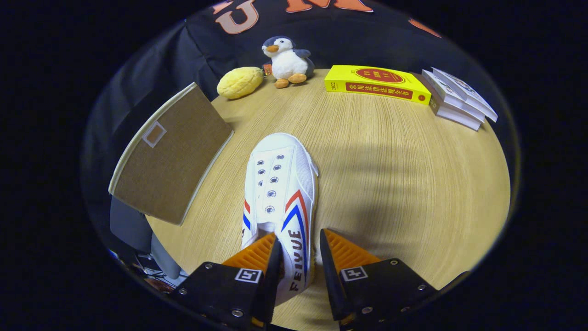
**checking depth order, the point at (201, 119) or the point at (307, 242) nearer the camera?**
The point at (307, 242)

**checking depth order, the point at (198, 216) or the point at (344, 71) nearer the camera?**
The point at (198, 216)

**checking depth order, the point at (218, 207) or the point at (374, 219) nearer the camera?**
The point at (374, 219)

